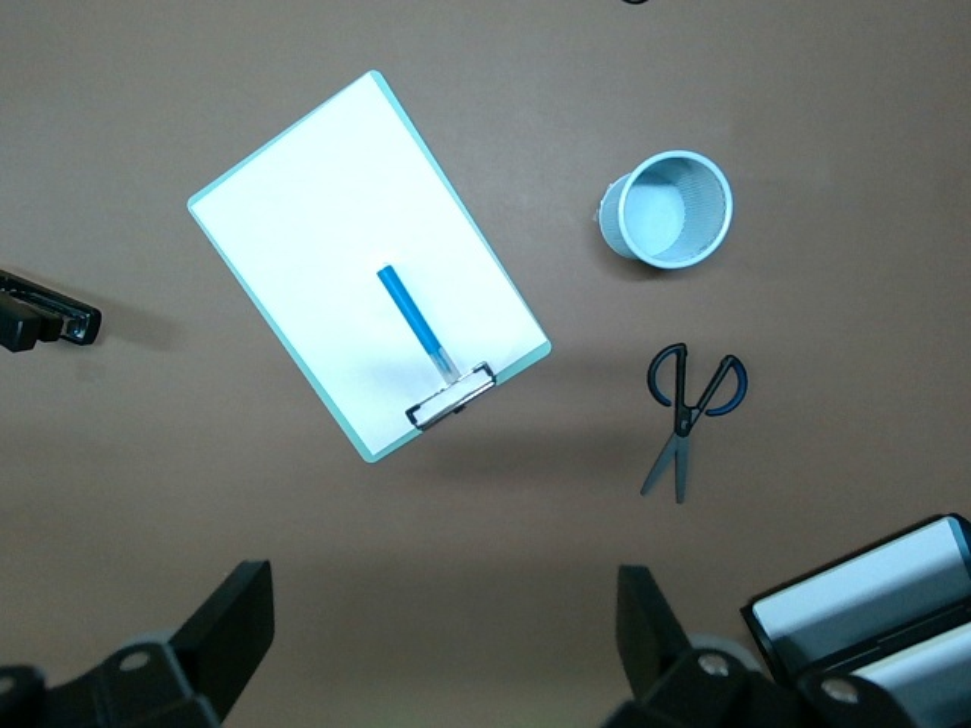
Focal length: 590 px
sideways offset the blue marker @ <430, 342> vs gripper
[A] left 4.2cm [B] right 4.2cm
[A]
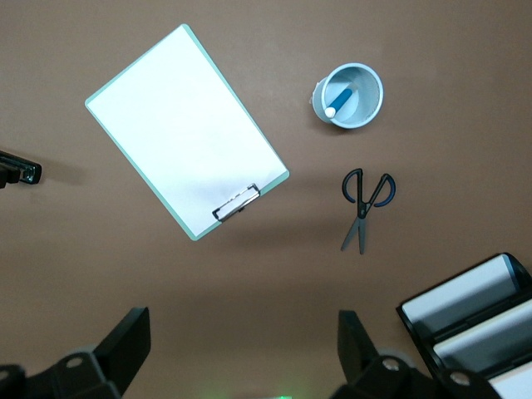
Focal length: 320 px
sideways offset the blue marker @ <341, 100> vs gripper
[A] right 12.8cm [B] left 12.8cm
[A]
